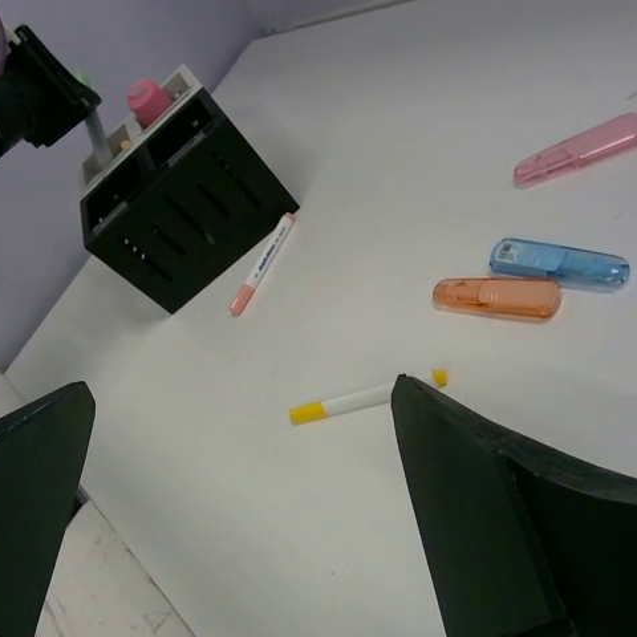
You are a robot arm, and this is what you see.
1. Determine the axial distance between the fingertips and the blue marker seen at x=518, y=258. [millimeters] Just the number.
182
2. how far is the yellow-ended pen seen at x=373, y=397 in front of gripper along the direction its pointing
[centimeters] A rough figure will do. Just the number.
12
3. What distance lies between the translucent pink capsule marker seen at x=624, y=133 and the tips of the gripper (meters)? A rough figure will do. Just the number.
0.37
